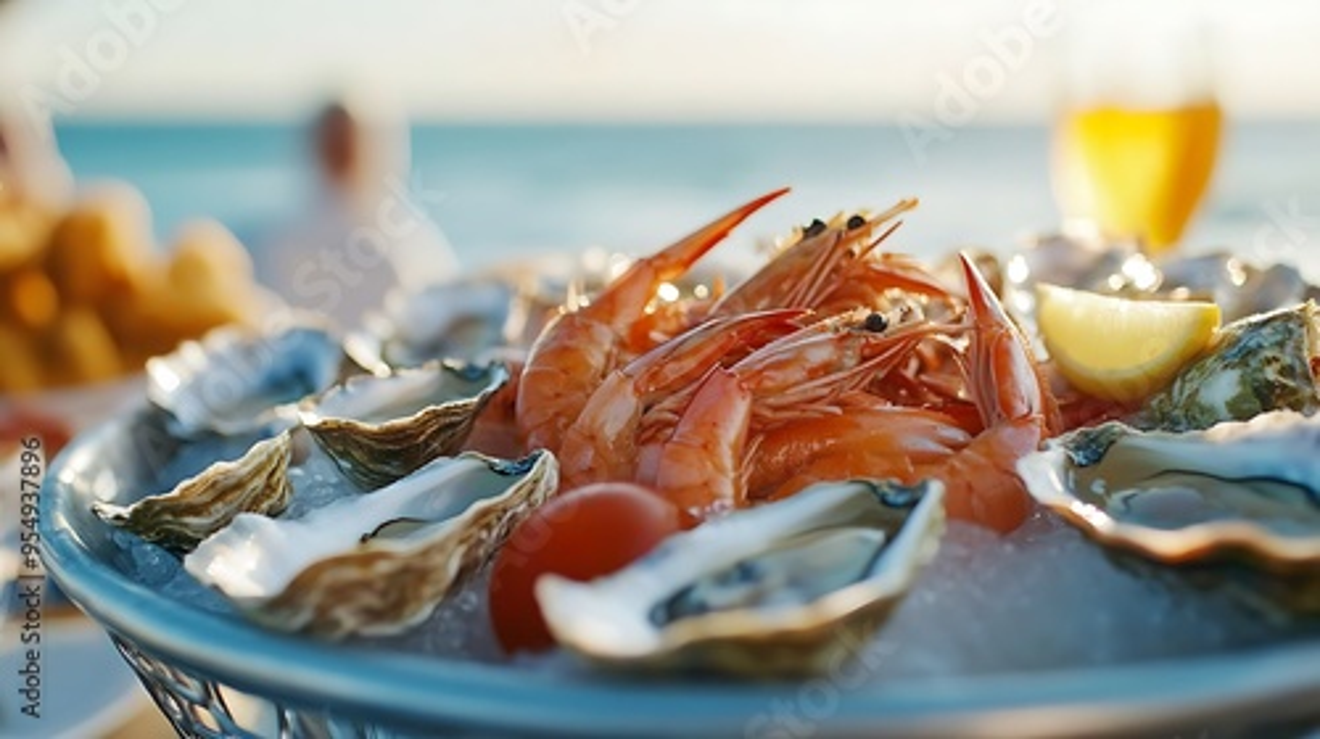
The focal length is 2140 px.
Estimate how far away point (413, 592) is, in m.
0.470
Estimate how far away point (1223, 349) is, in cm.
55.5
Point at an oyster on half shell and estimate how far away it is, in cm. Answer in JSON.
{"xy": [759, 587], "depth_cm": 46.1}
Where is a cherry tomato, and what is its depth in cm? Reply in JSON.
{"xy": [571, 550], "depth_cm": 48.1}
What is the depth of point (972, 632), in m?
0.456
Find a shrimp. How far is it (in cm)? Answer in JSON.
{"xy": [935, 431], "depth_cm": 54.7}
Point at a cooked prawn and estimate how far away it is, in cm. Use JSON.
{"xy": [603, 333], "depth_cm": 59.8}
